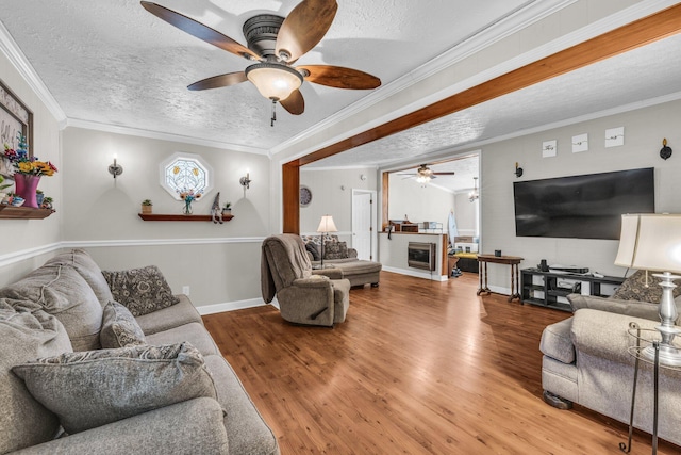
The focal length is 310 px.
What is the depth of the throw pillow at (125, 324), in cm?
142.1
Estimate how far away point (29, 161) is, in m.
1.922
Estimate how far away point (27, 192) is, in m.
2.006
